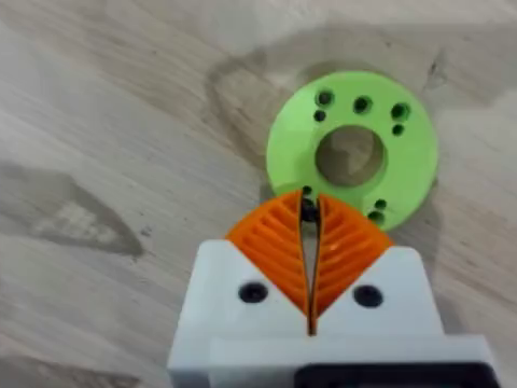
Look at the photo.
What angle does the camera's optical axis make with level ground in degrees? 71°
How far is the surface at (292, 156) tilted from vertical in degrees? 88°
